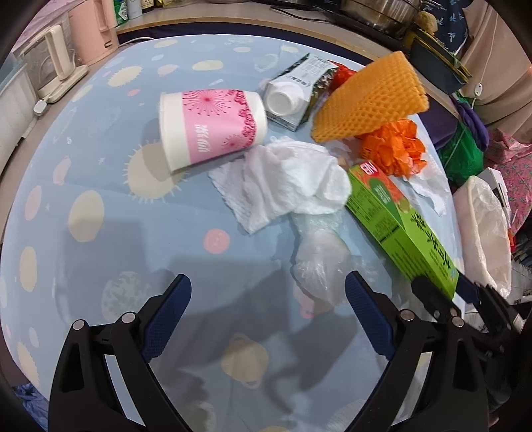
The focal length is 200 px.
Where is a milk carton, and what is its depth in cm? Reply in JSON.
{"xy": [292, 96], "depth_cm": 16.2}
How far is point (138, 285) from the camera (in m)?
0.125
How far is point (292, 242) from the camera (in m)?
0.158
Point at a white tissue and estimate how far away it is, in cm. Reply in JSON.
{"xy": [286, 179], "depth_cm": 12.7}
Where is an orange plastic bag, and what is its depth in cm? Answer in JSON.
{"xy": [395, 149], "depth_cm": 15.3}
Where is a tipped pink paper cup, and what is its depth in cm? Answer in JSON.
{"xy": [212, 126], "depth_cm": 13.7}
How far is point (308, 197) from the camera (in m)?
0.134
